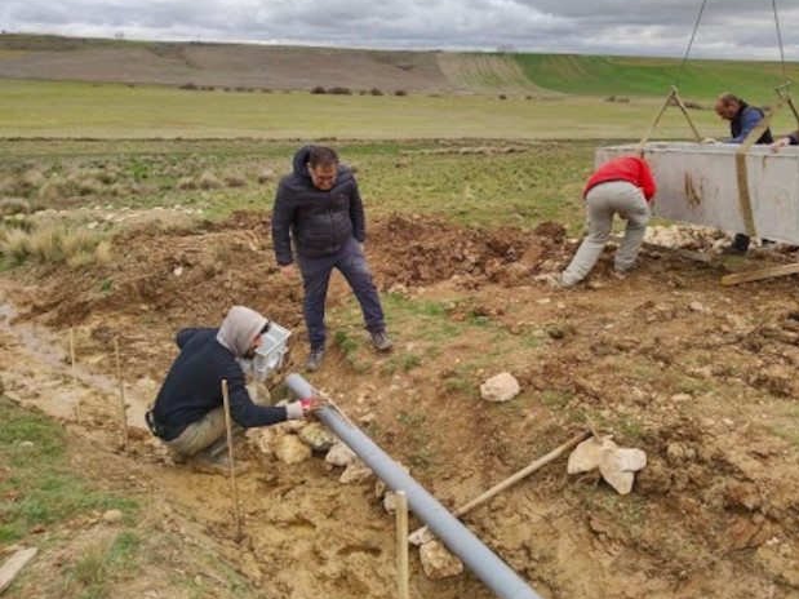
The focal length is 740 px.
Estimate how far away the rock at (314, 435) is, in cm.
580.5
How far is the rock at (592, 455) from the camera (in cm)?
473.4
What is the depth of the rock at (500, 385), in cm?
552.3
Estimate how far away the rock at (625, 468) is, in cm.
458.2
